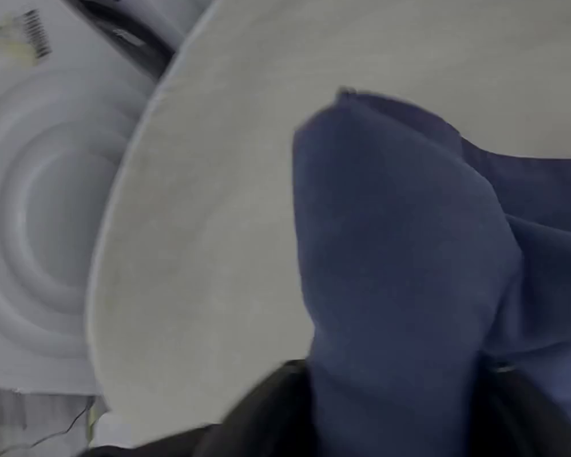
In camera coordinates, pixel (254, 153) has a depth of 0.254 m.
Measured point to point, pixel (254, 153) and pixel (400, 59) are 0.133 m apart.
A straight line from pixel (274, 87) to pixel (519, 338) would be 0.256 m long.
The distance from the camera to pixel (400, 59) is 0.207 m.
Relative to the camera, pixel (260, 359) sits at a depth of 0.206 m.
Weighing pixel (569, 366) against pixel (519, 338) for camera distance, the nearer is pixel (569, 366).
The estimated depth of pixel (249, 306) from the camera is 0.221 m.
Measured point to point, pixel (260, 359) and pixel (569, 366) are 0.177 m apart.
